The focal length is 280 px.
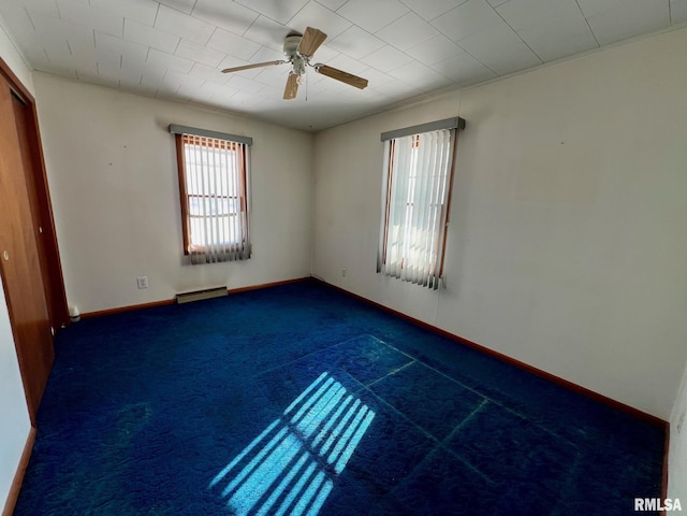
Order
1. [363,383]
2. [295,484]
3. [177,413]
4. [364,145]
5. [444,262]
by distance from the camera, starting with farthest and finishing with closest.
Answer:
[364,145], [444,262], [363,383], [177,413], [295,484]

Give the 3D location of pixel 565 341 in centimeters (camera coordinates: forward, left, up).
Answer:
(221, -175, -66)

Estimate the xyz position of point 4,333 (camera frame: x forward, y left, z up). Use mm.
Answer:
(1382, 1673, -374)

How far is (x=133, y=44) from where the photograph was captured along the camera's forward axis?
2051 millimetres

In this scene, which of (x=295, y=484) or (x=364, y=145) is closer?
(x=295, y=484)

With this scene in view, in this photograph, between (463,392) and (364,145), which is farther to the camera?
(364,145)

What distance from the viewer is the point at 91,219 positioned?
298 cm

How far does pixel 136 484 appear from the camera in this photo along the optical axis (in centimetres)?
135

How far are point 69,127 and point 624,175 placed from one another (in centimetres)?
473

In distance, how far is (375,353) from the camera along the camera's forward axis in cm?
265

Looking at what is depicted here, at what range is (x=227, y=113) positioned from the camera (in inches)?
143

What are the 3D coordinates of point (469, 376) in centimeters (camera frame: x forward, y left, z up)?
(233, -105, -99)

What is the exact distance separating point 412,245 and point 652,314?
187 centimetres

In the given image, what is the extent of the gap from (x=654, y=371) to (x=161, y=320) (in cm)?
426

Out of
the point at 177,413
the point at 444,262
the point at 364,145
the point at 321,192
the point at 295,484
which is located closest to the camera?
the point at 295,484

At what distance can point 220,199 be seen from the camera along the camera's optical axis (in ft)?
12.2

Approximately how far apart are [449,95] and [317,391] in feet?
9.71

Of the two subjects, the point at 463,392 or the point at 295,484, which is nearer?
the point at 295,484

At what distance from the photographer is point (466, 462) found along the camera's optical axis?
154 centimetres

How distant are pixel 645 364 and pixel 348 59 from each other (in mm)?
3040

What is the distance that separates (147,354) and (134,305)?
1.22m

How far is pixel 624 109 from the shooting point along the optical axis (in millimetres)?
1858

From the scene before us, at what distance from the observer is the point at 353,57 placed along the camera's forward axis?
2.16m
